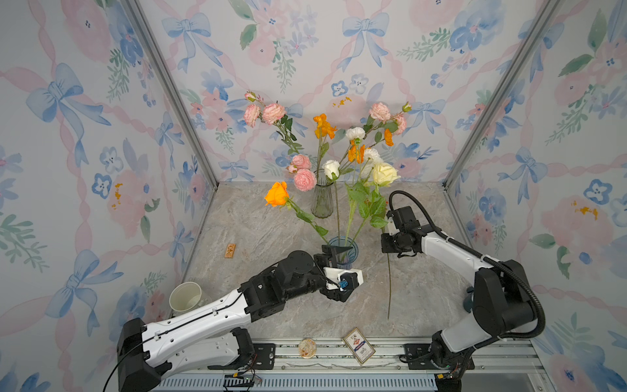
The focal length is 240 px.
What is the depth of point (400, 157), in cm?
115.2
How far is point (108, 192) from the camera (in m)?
0.618
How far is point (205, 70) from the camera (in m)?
0.856
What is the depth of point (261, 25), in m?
0.763
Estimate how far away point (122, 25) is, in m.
0.686
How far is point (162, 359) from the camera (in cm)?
43.7
